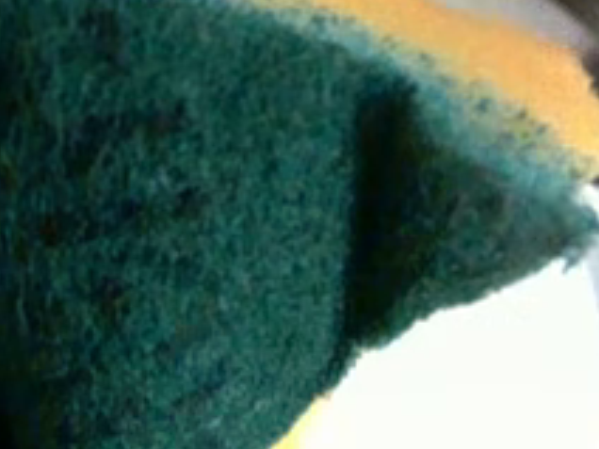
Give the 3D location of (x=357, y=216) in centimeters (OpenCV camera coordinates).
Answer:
(0.4, -0.1, 6.9)

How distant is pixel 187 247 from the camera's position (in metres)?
0.065

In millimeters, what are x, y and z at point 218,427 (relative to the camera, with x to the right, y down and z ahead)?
(-6, 16, 71)

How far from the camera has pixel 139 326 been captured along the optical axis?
0.217ft

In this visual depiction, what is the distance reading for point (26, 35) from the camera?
0.059 metres

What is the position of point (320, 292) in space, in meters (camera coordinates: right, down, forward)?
(0.001, 0.005, 0.071)

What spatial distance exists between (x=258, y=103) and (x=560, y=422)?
163 millimetres

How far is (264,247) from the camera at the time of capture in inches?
2.65

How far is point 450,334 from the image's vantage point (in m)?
0.197

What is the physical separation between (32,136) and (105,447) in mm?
24

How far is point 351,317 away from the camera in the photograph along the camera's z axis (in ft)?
0.236

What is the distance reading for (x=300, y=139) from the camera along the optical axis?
66 millimetres

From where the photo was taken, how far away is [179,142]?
63 mm

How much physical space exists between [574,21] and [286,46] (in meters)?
0.161

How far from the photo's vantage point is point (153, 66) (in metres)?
0.061

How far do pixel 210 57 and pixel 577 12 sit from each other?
16.9cm
